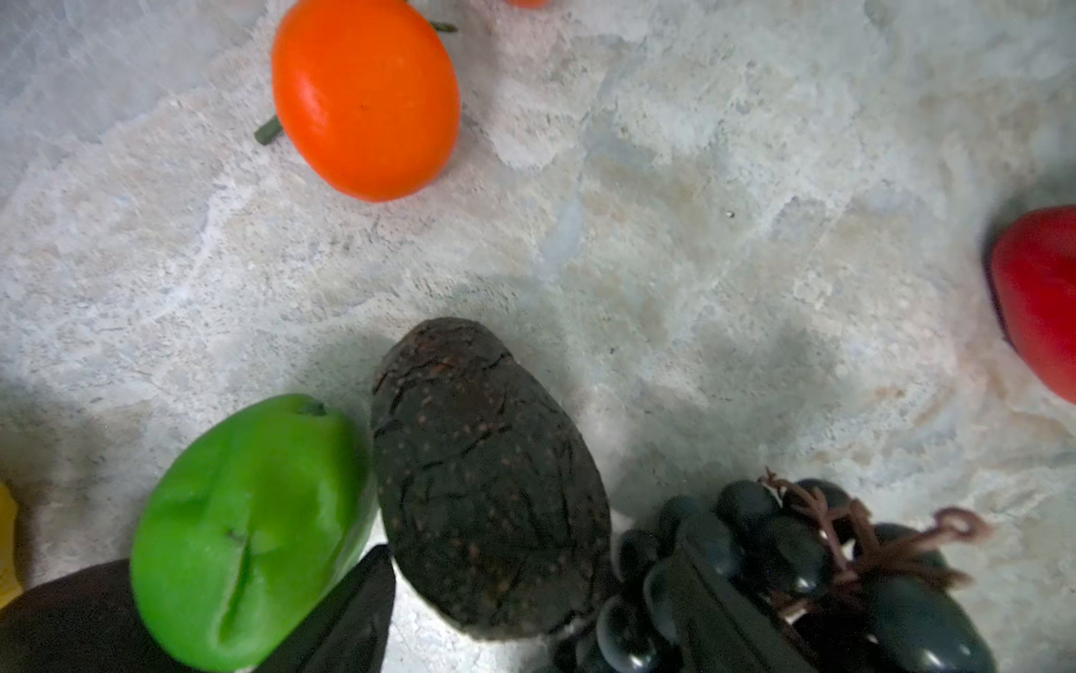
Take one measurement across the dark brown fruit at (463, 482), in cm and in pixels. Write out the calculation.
True size ≈ 4.8 cm
Edge pixels: (381, 505), (587, 449)
Size in pixels = sqrt((587 - 381)^2 + (505 - 449)^2) = 213 px
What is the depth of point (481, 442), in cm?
8.1
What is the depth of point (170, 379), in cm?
12.0
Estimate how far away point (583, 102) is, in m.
0.121
